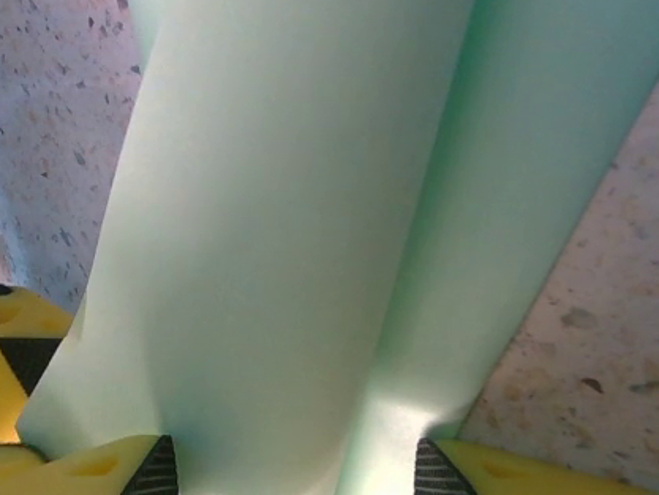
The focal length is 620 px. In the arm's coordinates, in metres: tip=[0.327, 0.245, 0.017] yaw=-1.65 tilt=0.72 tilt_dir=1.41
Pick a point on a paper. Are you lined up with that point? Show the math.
Paper: at (301, 70)
Where the gripper would land if lowered straight down: (300, 465)
Gap right in the picture ≈ 0.001 m
Gap up in the picture ≈ 0.059 m
Picture right, in the arm's axes = (cos(yaw), sin(yaw)) = (cos(-1.65), sin(-1.65)) = (-0.079, -0.997)
Picture up, in the arm's axes = (-sin(yaw), cos(yaw)) = (0.997, -0.079)
Move = gap right × picture right + gap up × picture up = 0.001 × (-0.079, -0.997) + 0.059 × (0.997, -0.079) = (0.059, -0.006) m
New position = tip + move = (0.327, 0.245) + (0.059, -0.006) = (0.386, 0.239) m
Distance to move = √(0.059² + (-0.006)²) = 0.059 m
Lined up (within 0.02 m)? 0.059 ≥ 0.02, so no
